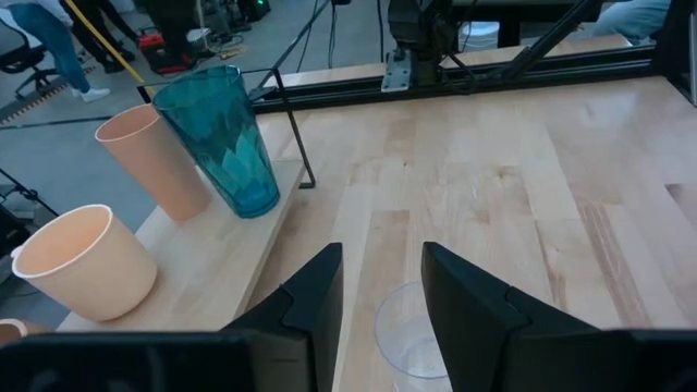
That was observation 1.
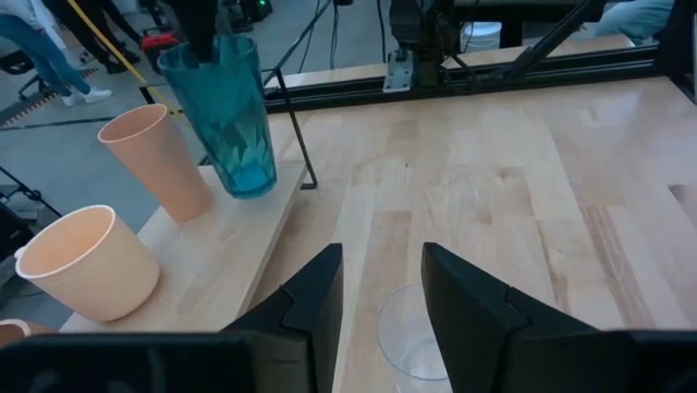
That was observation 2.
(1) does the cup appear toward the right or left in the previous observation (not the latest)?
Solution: Left
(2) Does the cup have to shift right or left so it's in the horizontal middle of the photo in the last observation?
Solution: Right
